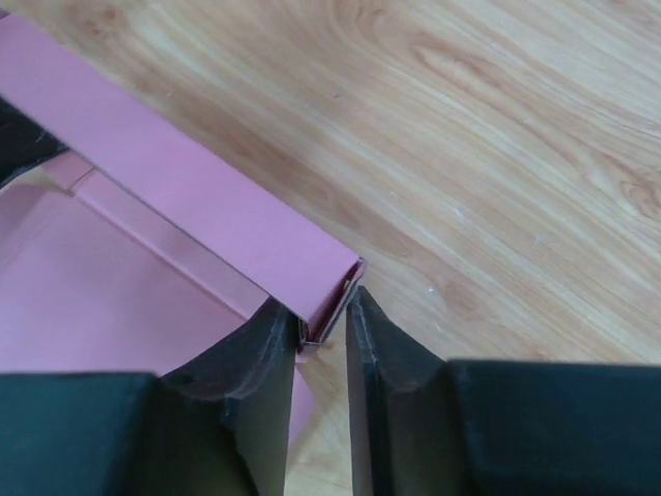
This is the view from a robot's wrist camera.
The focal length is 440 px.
Query: So which is further, the point at column 157, row 409 or the point at column 121, row 21?
Result: point at column 121, row 21
Query: In three-dimensional space, how far apart are the point at column 452, row 70 and the point at column 258, row 271? Give it in metres.
Result: 0.173
Query: I'd like the distance from the camera to the point at column 258, row 271. Give it in metres.
Result: 0.108
Query: Depth estimate for the point at column 453, row 261, please. Give it in metres.
Result: 0.218
Query: In this picture, how far from the camera is the point at column 89, row 82? Give it in metres.
Result: 0.119
